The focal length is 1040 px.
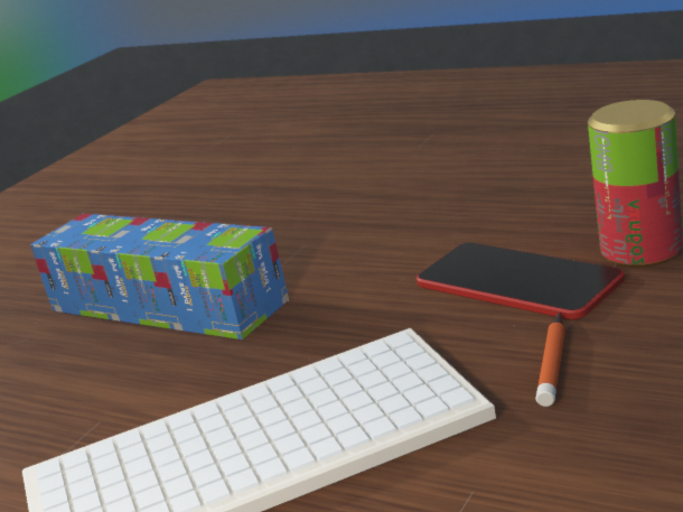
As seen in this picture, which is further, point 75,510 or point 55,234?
point 55,234

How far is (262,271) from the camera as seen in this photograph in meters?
0.87

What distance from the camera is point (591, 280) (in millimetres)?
818

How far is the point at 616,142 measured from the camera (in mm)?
797

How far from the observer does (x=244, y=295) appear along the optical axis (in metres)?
0.85

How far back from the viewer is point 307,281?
935 mm

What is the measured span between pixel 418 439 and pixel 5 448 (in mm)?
319

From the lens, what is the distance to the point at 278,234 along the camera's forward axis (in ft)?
3.44

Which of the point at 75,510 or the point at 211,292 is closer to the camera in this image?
the point at 75,510

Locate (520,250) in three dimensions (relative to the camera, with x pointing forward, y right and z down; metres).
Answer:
(0.910, 0.157, -0.005)

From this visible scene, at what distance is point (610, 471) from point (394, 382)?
165 millimetres

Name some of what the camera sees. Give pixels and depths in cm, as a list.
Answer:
- box (164,272): 87.0 cm
- marker (551,363): 71.4 cm
- keyboard (242,455): 67.5 cm
- phone (522,279): 84.2 cm

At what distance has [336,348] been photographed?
814mm

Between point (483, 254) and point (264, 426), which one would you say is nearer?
point (264, 426)

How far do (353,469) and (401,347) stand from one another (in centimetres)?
13.0

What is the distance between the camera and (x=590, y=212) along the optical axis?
954 millimetres

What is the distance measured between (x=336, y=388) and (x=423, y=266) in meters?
0.22

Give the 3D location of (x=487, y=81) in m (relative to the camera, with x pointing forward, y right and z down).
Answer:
(1.394, 0.196, -0.235)
